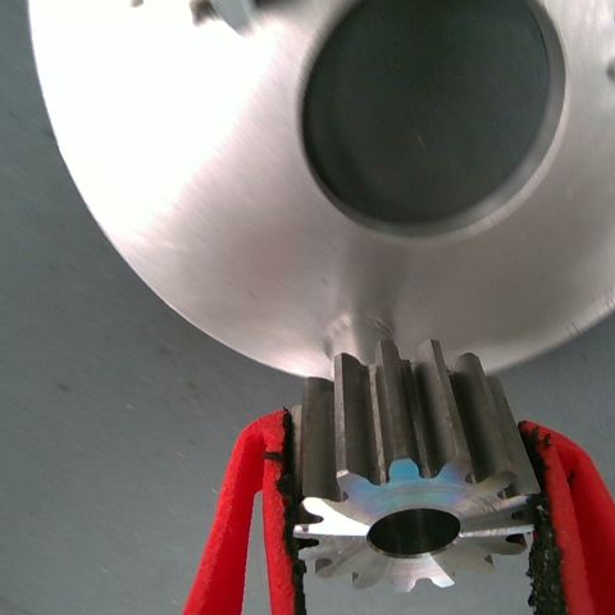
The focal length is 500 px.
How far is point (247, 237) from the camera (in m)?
0.100
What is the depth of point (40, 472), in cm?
15.2
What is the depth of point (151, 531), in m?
0.175
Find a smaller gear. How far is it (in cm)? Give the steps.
Position in the image: (417, 486)
Opposite edges: (295, 467), (530, 464)
Apparent size = sqrt((530 - 295)**2 + (467 - 464)**2) = 235 px
Real size ~ 3.6 cm
Distance = focal length * real size / apparent size = 500 * 3.6 / 235 = 7.7 cm
